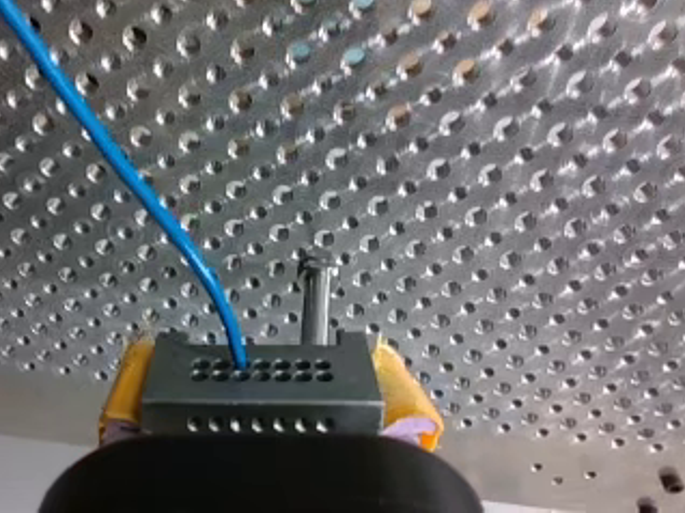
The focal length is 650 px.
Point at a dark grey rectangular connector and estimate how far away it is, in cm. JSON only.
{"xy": [304, 391], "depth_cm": 11.3}
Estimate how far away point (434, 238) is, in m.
0.281
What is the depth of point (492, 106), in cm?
24.1
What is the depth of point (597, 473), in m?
0.366
